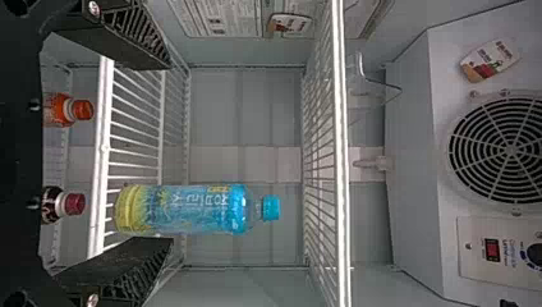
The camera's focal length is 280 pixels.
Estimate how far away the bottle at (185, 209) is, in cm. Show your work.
Physical size: about 20.5 cm
Opposite edges: (115, 210), (279, 208)
Apparent size = sqrt((279 - 115)^2 + (210 - 208)^2) = 164 px
Distance = focal length * physical size / apparent size = 280 * 20.5 / 164 = 35.0 cm
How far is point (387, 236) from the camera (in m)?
0.657
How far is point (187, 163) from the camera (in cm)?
64.6
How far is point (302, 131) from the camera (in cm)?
66.6
